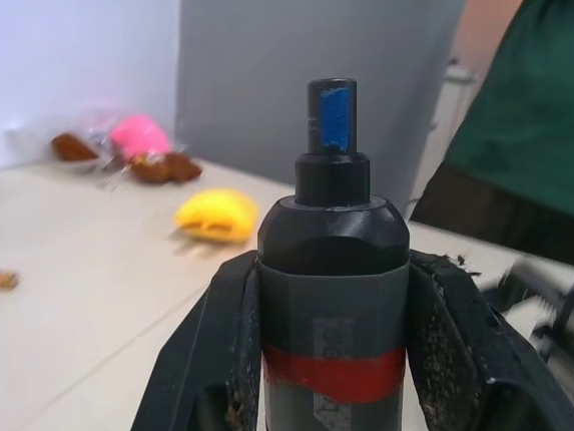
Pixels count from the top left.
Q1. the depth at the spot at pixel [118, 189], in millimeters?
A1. Close to 565 mm.

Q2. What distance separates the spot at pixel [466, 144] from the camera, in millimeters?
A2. Estimated at 775 mm.

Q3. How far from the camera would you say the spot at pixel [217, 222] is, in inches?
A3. Looks like 18.1 in.

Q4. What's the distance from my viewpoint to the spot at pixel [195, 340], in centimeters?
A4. It's 6.6 cm away.

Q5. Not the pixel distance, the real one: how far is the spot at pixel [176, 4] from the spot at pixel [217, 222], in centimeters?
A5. Around 60.7 cm.

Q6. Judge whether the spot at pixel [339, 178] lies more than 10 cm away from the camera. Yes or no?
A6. No

